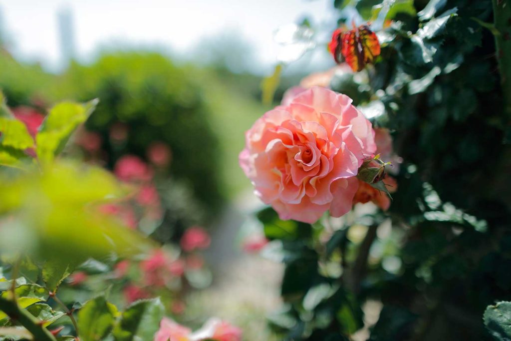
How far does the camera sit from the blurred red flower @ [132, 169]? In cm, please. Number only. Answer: 110.7
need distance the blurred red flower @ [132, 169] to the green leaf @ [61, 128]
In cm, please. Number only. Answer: 85.4
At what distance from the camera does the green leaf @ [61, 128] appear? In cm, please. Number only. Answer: 27.3
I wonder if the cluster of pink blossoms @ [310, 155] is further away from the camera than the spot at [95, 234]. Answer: yep
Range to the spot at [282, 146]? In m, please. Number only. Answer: 0.302
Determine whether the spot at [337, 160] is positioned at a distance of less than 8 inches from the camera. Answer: nope
